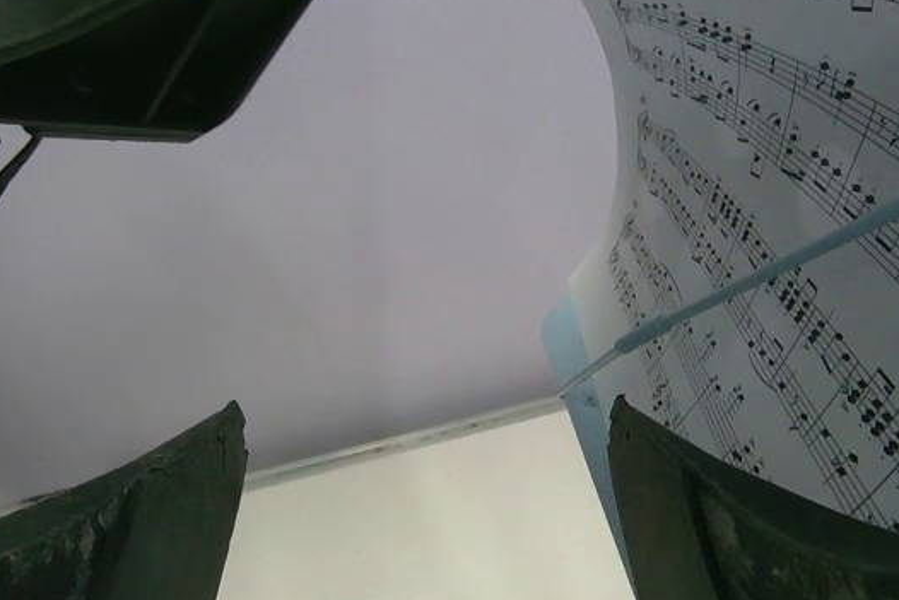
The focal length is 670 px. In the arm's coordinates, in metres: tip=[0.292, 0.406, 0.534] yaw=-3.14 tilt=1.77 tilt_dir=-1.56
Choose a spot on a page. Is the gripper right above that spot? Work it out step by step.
Page: pixel (802, 76)
Going straight down, the gripper lands: below the image
Gap right in the image: about 0.083 m
Gap up in the image: about 0.048 m
Image right, in the arm's axes = (cos(yaw), sin(yaw)) = (cos(-3.14), sin(-3.14)) = (-1.000, -0.002)
Image up, in the arm's axes = (-sin(yaw), cos(yaw)) = (0.002, -1.000)
Move = gap right * image right + gap up * image up = 0.083 * (-1.000, -0.002) + 0.048 * (0.002, -1.000) = (-0.083, -0.048) m
Goal = tip + move = (0.292, 0.406) + (-0.083, -0.048) = (0.209, 0.358) m
Length of the move = sqrt((-0.083)^2 + (-0.048)^2) = 0.096 m
Lined up (within 0.02 m)? 0.096 >= 0.02, so no
